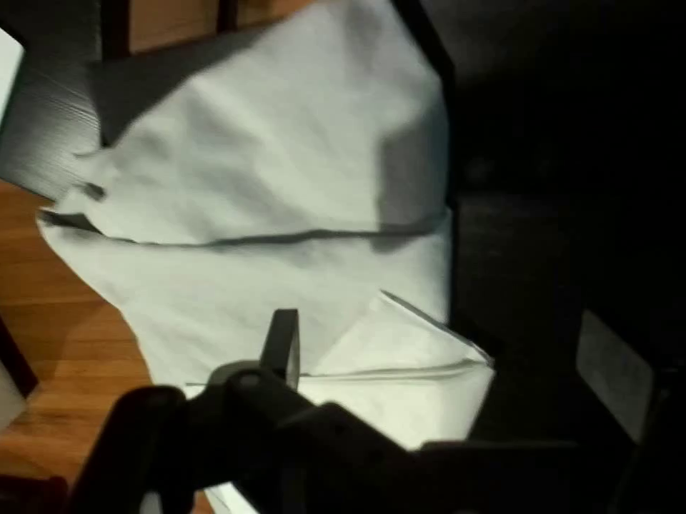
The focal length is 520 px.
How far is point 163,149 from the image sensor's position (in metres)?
0.23

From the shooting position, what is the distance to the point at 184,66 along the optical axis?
22.9 centimetres

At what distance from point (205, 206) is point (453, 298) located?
0.395 ft

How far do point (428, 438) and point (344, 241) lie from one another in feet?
0.35

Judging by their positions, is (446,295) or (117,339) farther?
(117,339)

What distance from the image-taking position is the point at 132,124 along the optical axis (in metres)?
0.24

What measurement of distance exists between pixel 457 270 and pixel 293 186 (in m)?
0.08

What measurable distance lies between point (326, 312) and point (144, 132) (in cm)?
11.5

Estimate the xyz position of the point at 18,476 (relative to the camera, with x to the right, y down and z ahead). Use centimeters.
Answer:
(-112.6, 76.3, 182.0)

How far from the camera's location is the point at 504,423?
0.861ft

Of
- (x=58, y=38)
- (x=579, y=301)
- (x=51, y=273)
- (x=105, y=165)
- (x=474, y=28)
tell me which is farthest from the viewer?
(x=51, y=273)

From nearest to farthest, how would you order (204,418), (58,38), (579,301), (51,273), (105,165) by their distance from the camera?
1. (204,418)
2. (579,301)
3. (105,165)
4. (58,38)
5. (51,273)

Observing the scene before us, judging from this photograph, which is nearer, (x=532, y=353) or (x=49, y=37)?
(x=532, y=353)

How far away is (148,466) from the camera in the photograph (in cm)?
8.8

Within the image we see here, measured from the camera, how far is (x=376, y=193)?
8.39 inches

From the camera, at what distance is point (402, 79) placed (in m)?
0.19

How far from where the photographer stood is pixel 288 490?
0.10 metres

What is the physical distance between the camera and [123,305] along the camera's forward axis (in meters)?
0.29

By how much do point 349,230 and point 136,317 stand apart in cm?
13.8

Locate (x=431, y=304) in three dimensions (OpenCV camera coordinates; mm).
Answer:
(40, 21, 233)

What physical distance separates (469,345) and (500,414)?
0.05 metres

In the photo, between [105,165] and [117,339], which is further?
[117,339]

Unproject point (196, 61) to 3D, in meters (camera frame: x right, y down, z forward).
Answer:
(-0.063, -0.084, 0.226)
